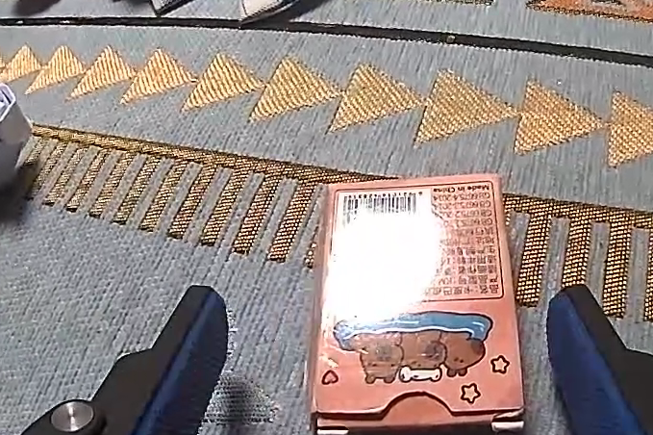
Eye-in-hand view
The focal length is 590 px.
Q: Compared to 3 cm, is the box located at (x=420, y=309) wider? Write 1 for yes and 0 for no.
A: 1
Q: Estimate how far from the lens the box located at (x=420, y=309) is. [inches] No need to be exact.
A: ~5 in
